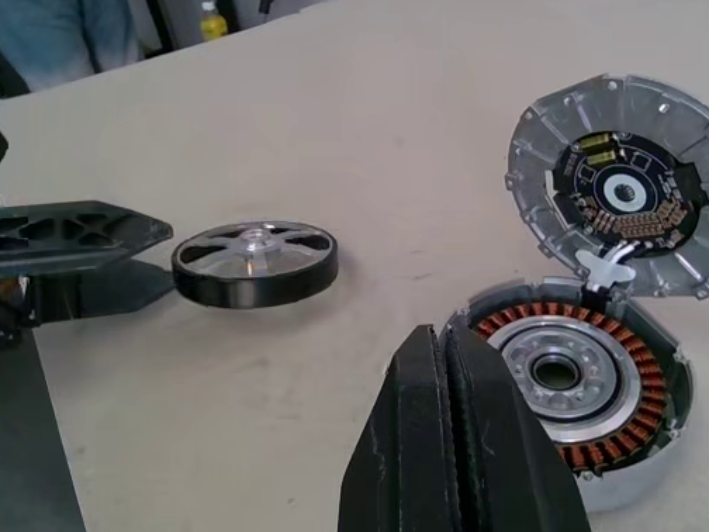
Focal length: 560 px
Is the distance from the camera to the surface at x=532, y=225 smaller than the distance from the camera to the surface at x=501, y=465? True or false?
False.
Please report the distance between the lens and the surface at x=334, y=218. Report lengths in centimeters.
33.6
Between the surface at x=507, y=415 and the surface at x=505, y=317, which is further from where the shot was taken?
surface at x=505, y=317
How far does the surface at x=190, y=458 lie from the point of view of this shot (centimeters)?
22.0
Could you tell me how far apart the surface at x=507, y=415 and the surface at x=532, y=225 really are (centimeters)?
17.0
